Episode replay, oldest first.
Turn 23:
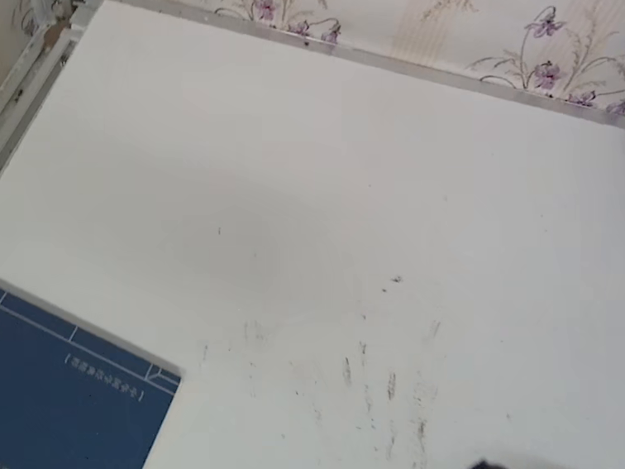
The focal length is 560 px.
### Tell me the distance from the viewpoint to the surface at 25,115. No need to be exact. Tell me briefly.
0.39 m or so.

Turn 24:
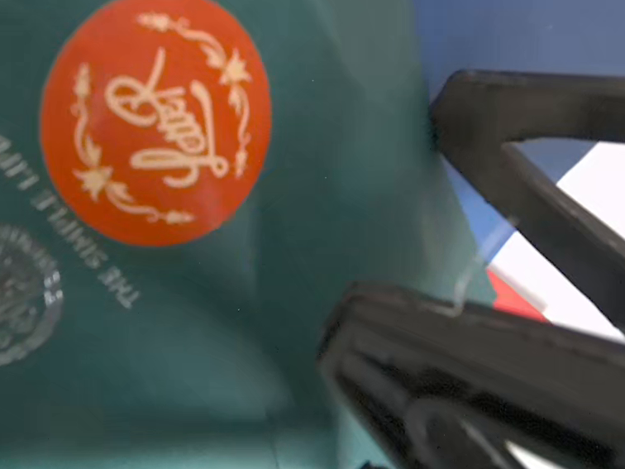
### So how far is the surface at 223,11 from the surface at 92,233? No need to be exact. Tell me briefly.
They're about 0.04 m apart.

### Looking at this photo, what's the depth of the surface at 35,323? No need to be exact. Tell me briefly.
It's 0.08 m away.

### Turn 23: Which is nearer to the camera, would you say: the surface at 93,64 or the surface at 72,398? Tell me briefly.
Going with the surface at 72,398.

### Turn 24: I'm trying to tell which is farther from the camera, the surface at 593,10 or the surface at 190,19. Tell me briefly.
Looks like the surface at 593,10.

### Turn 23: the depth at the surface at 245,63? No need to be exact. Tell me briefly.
Close to 0.44 m.

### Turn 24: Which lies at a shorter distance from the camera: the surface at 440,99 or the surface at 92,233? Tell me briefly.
The surface at 92,233, I think.

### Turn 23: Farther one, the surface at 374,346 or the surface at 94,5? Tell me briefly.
It would be the surface at 94,5.

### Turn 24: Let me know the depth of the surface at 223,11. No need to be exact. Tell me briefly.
I'd estimate 0.08 m.

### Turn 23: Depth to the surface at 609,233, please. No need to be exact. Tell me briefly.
Roughly 0.42 m from the viewpoint.

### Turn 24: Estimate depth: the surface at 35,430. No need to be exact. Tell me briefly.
I'd estimate 0.09 m.

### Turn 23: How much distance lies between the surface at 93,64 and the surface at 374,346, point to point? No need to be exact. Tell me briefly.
About 0.29 m, straight-line.

